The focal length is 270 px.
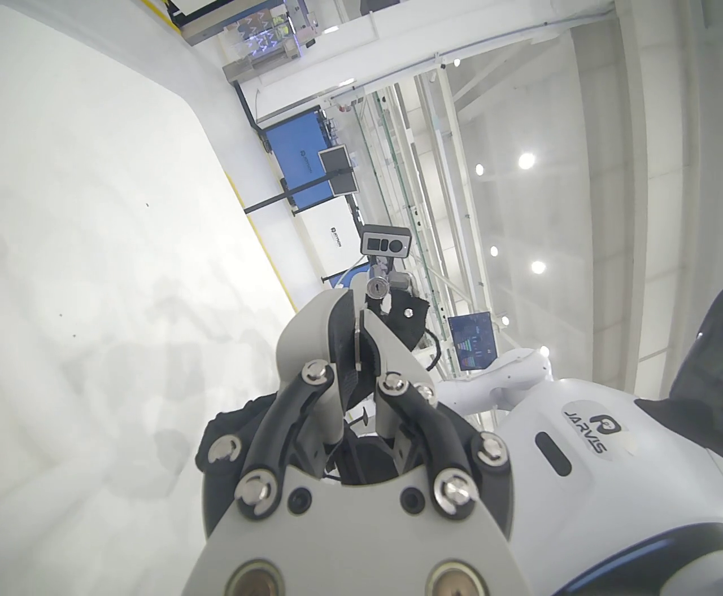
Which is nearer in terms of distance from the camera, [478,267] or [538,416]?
[538,416]

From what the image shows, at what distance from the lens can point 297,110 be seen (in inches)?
153.07

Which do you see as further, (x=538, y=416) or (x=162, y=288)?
(x=538, y=416)

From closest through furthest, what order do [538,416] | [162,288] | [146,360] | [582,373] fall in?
[146,360]
[162,288]
[538,416]
[582,373]

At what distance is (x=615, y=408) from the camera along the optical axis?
35.6 centimetres

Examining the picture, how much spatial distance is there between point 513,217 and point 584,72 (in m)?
1.989

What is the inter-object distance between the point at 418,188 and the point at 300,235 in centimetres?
258.3

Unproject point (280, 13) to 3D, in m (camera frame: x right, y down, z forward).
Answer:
(-0.950, -3.679, 3.088)

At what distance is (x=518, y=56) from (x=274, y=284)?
16.326 feet

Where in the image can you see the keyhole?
(377,289)

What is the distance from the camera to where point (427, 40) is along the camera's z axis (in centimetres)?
336.3

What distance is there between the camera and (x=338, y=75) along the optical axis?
141.66 inches

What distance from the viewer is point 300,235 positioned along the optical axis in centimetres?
450.0

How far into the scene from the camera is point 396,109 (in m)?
4.660

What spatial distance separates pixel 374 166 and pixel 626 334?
4.915 metres

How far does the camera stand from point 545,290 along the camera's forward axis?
4.379 meters

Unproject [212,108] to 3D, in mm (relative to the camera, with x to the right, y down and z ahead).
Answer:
(-1538, -2147, 2753)

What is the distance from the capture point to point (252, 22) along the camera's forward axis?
303.6 cm
